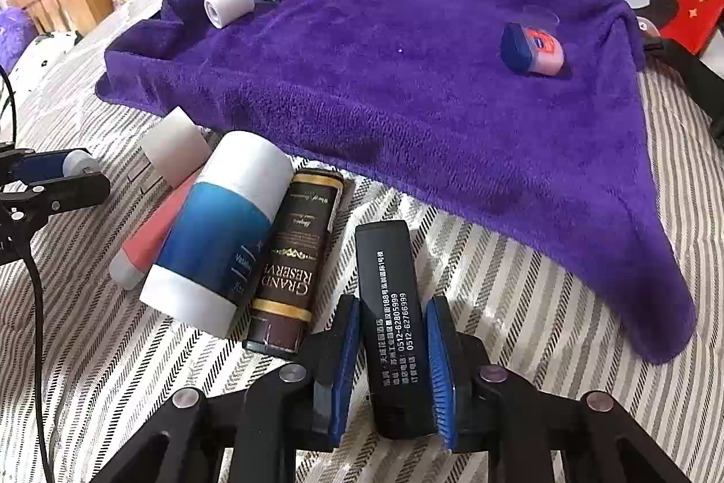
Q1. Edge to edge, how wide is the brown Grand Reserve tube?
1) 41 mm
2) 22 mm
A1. 2) 22 mm

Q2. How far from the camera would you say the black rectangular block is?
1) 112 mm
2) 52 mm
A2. 1) 112 mm

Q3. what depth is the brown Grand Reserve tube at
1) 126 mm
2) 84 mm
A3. 1) 126 mm

